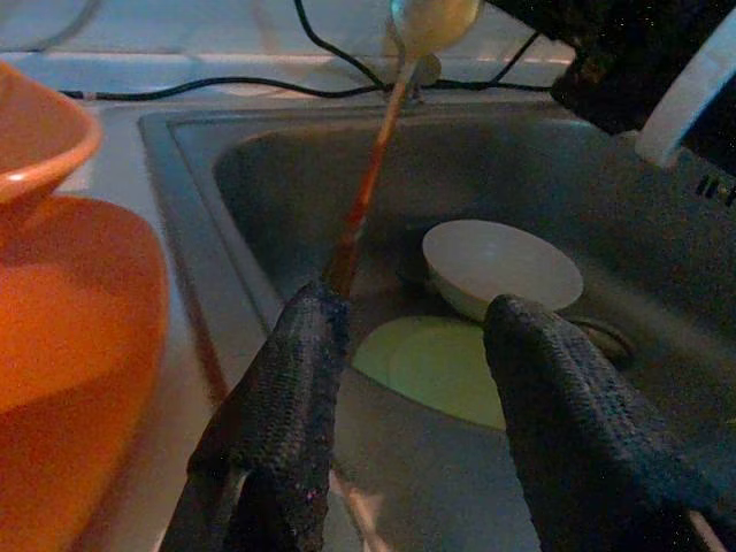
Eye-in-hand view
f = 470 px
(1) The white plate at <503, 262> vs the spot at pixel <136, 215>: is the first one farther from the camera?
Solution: yes
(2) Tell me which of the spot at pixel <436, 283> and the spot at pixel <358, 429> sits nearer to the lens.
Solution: The spot at pixel <358, 429> is the nearer one.
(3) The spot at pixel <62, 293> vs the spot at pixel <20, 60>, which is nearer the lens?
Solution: The closer one is the spot at pixel <62, 293>.
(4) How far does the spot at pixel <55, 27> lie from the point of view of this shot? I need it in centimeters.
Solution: About 37.1 centimeters.
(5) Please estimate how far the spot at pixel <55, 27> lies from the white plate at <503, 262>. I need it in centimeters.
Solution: My estimate is 46.7 centimeters.
